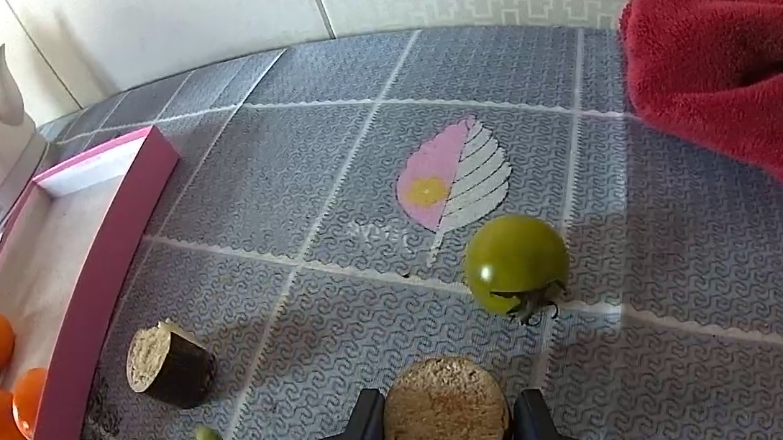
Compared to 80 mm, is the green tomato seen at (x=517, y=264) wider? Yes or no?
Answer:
no
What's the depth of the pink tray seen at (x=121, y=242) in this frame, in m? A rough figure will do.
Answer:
0.19 m
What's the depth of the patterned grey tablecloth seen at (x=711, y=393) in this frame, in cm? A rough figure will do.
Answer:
12 cm
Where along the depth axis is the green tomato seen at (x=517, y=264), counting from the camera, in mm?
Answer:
128 mm
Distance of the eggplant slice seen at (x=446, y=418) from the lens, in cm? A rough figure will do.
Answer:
11 cm
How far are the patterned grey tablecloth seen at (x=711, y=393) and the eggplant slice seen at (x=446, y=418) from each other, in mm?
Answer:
88 mm
